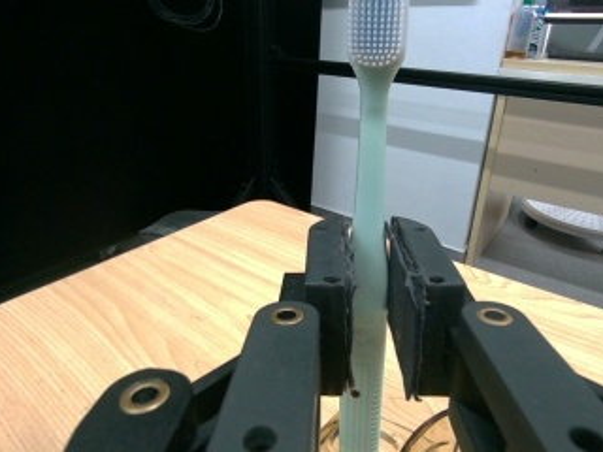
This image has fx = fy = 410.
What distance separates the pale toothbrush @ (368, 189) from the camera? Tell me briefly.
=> The depth is 10.0 cm.
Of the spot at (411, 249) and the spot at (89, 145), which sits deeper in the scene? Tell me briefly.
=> The spot at (89, 145) lies farther out.
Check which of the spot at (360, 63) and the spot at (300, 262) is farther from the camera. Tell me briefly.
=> The spot at (300, 262) is deeper.
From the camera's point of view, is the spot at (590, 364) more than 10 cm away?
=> yes
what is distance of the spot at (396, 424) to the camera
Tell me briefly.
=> About 23.0 cm.
